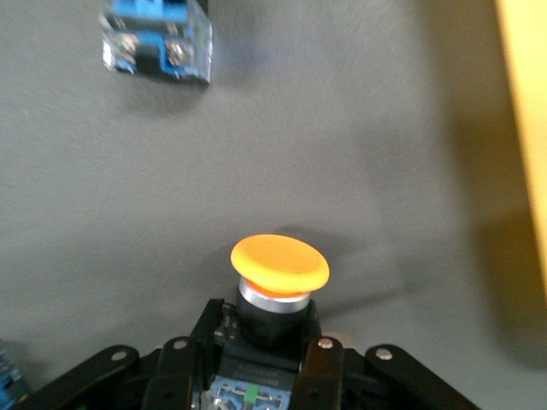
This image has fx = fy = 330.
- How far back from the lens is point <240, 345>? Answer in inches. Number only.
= 5.4
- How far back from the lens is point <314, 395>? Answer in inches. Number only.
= 3.3
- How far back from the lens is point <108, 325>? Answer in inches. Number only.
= 6.9
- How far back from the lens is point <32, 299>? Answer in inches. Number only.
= 6.7
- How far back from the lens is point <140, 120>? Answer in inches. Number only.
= 5.8
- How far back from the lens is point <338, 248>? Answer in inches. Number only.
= 6.5
